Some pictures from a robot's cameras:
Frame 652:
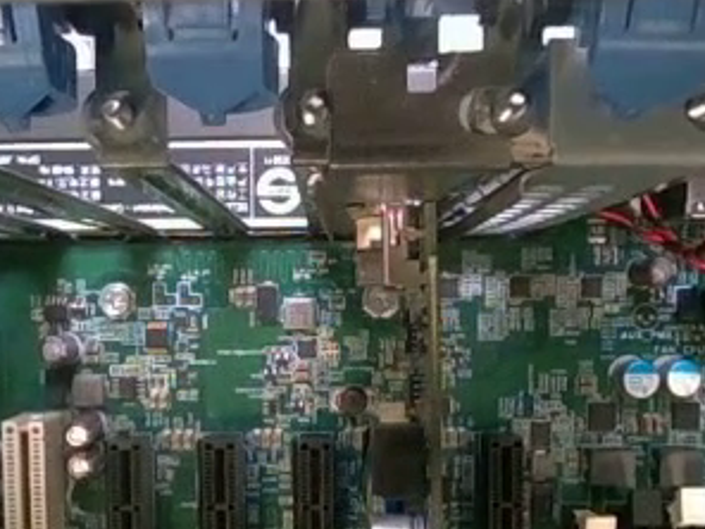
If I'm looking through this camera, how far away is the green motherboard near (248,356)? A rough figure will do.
Approximately 21 centimeters
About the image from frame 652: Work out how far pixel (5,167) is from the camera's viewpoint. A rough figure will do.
Approximately 11 centimeters
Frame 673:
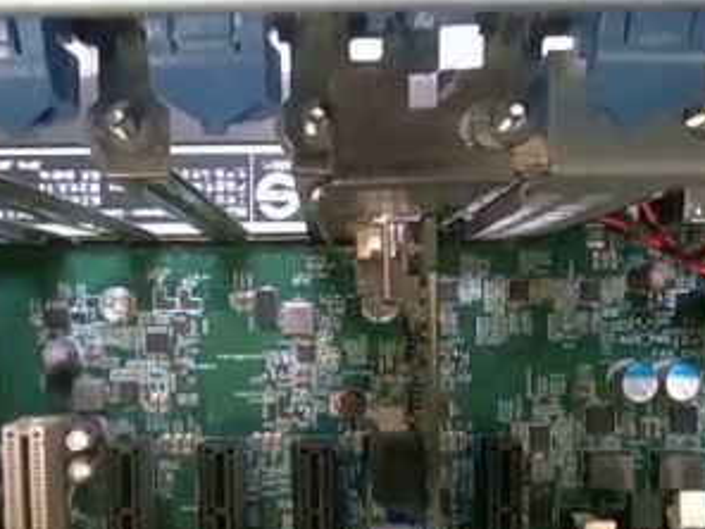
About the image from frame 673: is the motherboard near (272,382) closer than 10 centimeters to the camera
No
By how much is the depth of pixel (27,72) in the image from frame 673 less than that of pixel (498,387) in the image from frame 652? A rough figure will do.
12 centimeters
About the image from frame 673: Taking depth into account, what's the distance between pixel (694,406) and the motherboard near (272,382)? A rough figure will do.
Approximately 9 centimeters
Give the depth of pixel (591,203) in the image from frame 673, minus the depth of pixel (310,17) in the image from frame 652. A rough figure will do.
3 centimeters
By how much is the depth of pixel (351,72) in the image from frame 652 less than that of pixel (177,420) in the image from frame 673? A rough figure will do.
11 centimeters
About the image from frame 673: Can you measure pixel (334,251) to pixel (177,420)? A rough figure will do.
Approximately 5 centimeters
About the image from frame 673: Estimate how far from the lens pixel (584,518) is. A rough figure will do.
Approximately 19 centimeters
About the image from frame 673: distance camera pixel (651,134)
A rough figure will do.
Approximately 10 centimeters
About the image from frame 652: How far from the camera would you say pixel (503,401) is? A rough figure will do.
Approximately 21 centimeters
